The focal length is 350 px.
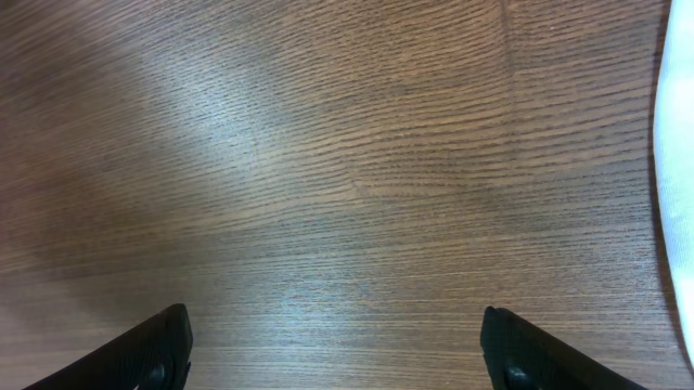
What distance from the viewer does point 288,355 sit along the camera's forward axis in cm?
22.7

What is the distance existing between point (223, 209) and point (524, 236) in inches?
6.25

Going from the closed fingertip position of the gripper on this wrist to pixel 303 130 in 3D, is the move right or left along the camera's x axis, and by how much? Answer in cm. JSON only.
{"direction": "left", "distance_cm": 2.0}

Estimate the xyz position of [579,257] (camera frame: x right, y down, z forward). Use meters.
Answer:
(0.109, 0.029, 0.160)

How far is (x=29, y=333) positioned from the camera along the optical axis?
295 millimetres

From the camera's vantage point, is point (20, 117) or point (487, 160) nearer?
point (487, 160)

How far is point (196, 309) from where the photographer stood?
0.235 meters

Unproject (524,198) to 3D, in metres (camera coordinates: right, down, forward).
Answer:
(0.082, 0.002, 0.158)

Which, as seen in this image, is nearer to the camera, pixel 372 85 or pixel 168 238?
pixel 372 85

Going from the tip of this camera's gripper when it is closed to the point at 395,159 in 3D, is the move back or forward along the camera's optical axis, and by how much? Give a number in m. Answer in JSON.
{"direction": "forward", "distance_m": 0.073}

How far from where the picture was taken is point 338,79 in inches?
6.40

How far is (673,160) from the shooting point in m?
0.138

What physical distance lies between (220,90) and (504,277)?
17.1 centimetres

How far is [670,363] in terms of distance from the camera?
16.5 centimetres

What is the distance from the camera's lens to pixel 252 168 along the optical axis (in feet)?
0.620

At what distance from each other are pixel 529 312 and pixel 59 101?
29.0cm

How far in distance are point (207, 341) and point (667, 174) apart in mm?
270

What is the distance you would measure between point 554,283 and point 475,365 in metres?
0.065

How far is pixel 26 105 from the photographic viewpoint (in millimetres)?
216

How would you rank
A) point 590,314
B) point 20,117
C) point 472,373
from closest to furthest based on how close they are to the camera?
point 590,314, point 472,373, point 20,117

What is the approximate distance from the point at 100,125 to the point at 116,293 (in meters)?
0.122

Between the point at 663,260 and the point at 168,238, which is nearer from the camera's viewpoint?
the point at 663,260

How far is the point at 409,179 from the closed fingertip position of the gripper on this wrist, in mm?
91

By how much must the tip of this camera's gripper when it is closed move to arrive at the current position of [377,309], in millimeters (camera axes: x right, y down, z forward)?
(19, 30, 103)

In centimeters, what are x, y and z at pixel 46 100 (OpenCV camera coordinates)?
(-18.0, -5.7, 21.1)

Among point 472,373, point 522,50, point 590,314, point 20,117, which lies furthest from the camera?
point 20,117

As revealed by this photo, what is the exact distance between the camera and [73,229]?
0.790ft
